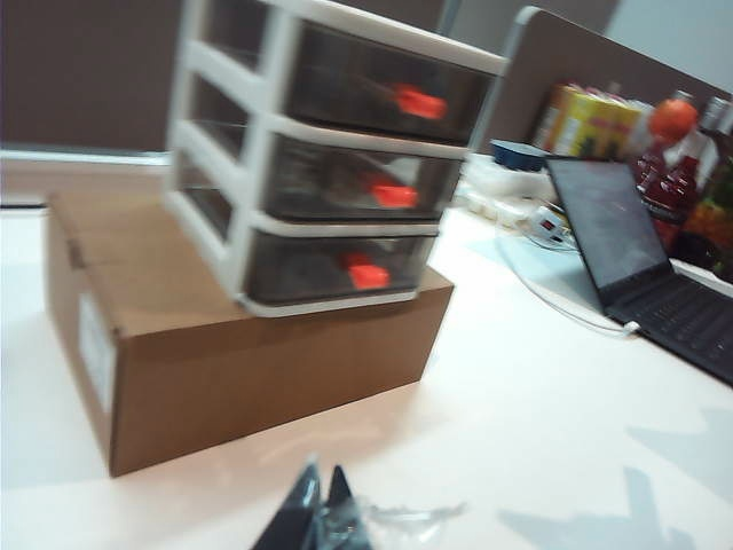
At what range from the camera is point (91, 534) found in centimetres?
25.3

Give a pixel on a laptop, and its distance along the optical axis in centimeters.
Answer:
(641, 264), 77.4 centimeters

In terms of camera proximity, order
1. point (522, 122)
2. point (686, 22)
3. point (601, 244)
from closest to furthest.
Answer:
point (601, 244) < point (522, 122) < point (686, 22)

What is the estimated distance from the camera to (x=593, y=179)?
2.522 feet

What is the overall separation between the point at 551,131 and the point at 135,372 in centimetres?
97.9

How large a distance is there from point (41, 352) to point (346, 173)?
24.7 cm

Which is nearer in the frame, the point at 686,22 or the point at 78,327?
the point at 78,327

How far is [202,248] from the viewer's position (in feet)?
1.095

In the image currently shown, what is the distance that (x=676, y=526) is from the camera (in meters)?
0.354

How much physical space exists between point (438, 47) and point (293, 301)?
0.518ft

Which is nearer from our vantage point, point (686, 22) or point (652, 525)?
point (652, 525)

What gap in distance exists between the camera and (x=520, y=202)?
3.130ft

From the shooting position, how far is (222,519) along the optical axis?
277 millimetres

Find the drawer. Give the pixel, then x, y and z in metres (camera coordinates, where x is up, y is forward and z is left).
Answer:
(333, 150), at (0.064, 0.266, 0.022)

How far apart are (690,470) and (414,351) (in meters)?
0.239

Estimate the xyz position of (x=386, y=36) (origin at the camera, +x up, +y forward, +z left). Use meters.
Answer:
(0.115, 0.249, -0.005)

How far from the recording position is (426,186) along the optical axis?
0.324 meters

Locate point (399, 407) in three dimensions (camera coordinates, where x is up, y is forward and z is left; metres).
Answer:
(-0.100, 0.396, -0.017)

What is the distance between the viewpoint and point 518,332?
554 mm
